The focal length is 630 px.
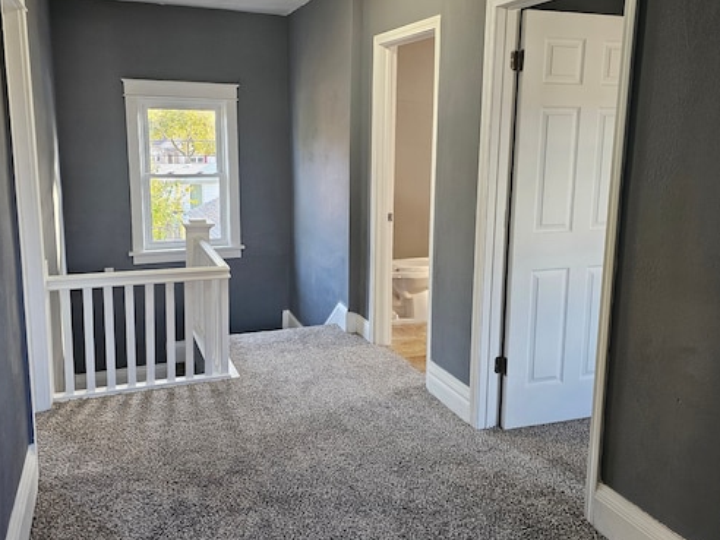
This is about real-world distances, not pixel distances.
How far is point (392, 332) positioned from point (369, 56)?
214cm

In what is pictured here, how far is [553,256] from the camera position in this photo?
2954mm

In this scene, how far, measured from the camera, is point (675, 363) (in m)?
1.97

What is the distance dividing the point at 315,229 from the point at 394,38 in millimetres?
1834

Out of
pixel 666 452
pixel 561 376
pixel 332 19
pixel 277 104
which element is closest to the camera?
pixel 666 452

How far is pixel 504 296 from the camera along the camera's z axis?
2.94 meters

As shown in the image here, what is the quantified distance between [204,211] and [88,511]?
3529 millimetres

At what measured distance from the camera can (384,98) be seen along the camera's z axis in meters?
3.89

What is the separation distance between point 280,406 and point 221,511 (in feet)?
3.12

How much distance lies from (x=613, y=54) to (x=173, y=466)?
2.68 meters

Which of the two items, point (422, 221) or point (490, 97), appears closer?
point (490, 97)

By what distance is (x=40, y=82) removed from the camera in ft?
11.9

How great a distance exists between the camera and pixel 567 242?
117 inches

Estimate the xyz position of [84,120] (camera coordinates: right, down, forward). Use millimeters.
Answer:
(-2226, -1206, 4981)

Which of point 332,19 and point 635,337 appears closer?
point 635,337

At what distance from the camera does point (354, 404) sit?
131 inches

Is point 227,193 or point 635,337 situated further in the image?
point 227,193

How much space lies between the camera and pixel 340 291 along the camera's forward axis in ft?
15.0

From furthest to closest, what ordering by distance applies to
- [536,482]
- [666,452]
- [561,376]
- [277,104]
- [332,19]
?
[277,104], [332,19], [561,376], [536,482], [666,452]

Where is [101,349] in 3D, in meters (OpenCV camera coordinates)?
(-2.21, 0.67, 5.36)

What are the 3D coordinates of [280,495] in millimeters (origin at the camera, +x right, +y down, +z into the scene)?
(-312, 879, 2482)

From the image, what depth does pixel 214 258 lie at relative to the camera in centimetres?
377

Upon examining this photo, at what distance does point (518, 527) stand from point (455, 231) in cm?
143
